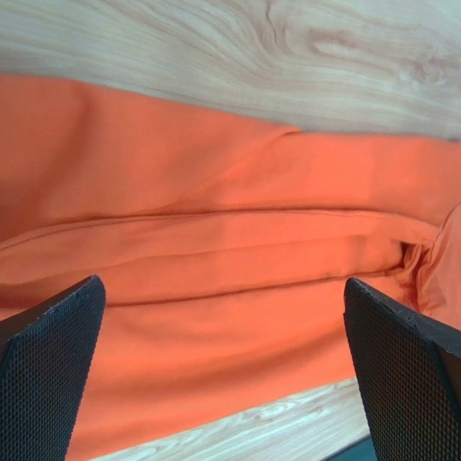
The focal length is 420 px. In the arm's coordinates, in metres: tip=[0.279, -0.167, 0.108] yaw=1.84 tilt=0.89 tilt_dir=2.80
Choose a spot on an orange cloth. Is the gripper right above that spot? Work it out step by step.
Orange cloth: pixel (72, 180)
Where the gripper would land: (118, 240)
Gap right in the image: about -0.023 m
Gap up in the image: about 0.033 m
Image right, in the arm's axes = (cos(yaw), sin(yaw)) = (cos(1.84), sin(1.84)) = (-0.266, 0.964)
Image up, in the arm's axes = (-sin(yaw), cos(yaw)) = (-0.964, -0.266)
Move = gap right * image right + gap up * image up = -0.023 * (-0.266, 0.964) + 0.033 * (-0.964, -0.266) = (-0.026, -0.031) m
Target = tip + move = (0.279, -0.167) + (-0.026, -0.031) = (0.253, -0.198) m
Distance to move = sqrt((-0.026)^2 + (-0.031)^2) = 0.040 m
Lined up (within 0.02 m)? 0.040 >= 0.02, so no
